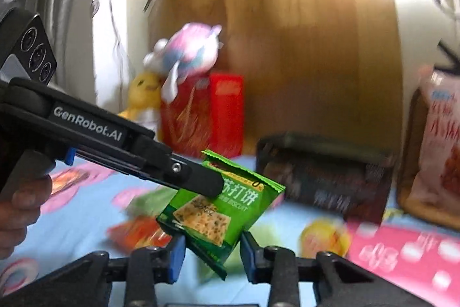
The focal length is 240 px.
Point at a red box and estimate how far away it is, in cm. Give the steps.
Location: (204, 118)
Edges: (202, 76), (202, 150)
Span in the image = 150 - 76 = 74 px
Physical span: about 16.5 cm
Depth = focal length * physical span / span in the image = 240 * 16.5 / 74 = 53.5 cm
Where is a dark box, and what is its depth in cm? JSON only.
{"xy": [330, 175], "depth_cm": 29.1}
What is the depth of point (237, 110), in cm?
53.6
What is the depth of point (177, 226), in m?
0.140
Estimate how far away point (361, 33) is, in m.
0.337
